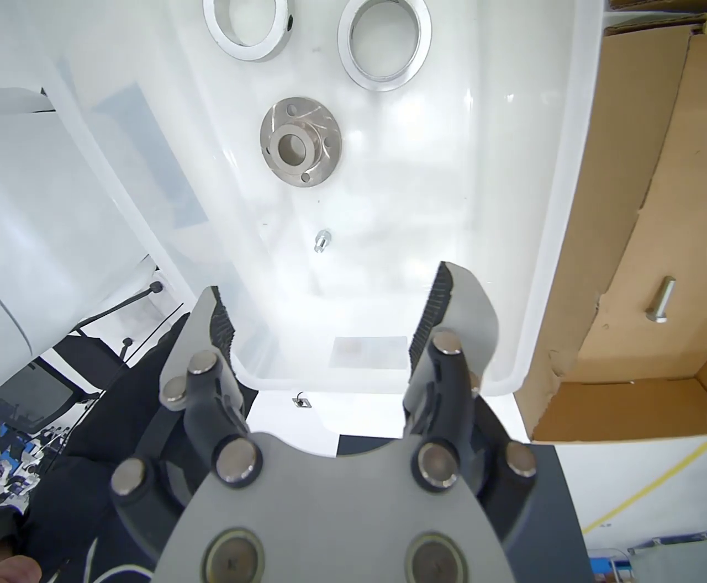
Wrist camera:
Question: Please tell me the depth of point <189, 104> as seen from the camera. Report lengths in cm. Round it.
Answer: 18

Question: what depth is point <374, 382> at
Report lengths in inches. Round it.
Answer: 7

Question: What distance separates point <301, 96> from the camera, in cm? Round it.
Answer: 16

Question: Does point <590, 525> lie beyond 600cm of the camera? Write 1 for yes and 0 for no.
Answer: 0

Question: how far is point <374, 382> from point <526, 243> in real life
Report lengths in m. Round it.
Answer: 0.16

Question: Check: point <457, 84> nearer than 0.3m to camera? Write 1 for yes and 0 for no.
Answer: 1

